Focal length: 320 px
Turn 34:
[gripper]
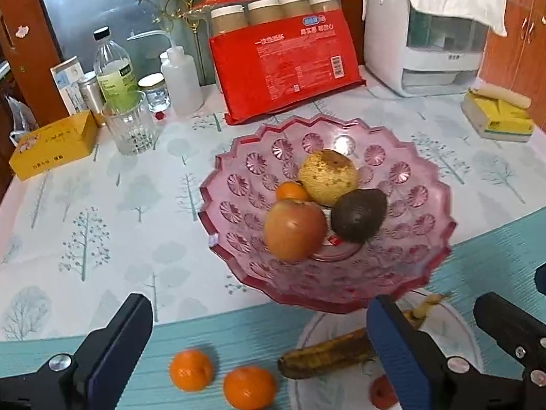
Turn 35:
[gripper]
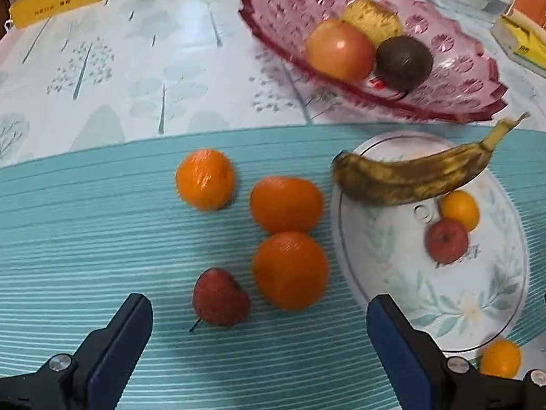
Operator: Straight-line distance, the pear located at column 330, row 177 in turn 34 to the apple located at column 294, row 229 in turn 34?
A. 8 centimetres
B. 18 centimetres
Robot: A
